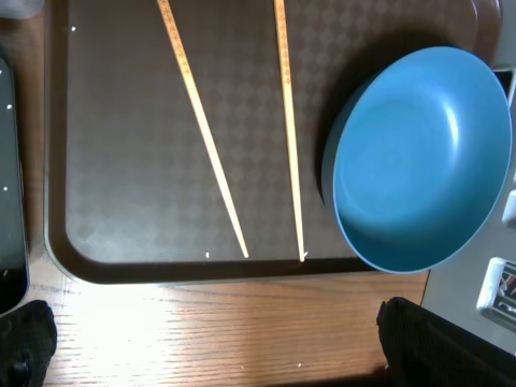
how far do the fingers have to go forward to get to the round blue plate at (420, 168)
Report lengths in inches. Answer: roughly 10.5 inches
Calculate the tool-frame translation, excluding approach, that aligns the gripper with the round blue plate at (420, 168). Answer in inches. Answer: 8.5 inches right, 2.5 inches down
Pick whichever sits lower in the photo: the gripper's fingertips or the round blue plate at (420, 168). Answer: the gripper's fingertips
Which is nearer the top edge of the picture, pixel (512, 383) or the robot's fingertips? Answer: the robot's fingertips
